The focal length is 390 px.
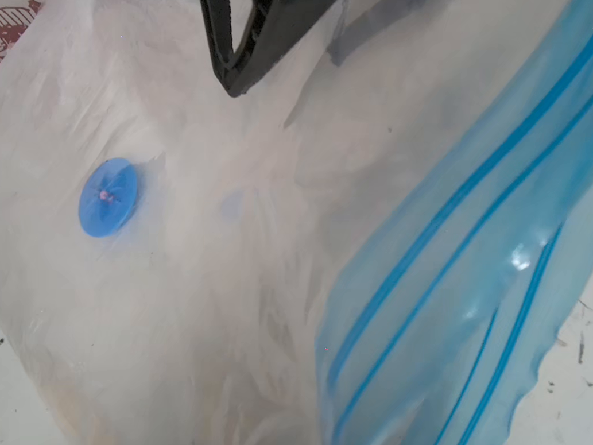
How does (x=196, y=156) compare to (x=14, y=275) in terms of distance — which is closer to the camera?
(x=196, y=156)

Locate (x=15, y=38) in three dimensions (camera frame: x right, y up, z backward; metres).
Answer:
(-0.292, 0.177, -0.451)

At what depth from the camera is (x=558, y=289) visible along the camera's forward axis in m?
0.149

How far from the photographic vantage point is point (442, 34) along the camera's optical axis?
208 millimetres

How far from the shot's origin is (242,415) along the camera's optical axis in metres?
0.195

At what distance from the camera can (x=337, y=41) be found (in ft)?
0.787

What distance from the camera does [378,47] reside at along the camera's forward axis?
225mm

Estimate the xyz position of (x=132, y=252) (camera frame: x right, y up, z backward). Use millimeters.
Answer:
(-107, -20, -266)

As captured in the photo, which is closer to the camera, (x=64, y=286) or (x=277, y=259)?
(x=277, y=259)

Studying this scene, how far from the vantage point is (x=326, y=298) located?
193 mm

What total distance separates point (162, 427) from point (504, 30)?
26.7 centimetres

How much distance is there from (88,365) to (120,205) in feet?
0.333

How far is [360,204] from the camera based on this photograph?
0.658ft

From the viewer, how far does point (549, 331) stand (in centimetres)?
14.6

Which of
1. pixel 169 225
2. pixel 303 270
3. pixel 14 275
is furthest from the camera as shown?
pixel 14 275

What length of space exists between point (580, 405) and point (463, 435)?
0.149ft

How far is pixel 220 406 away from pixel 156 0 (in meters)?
0.297
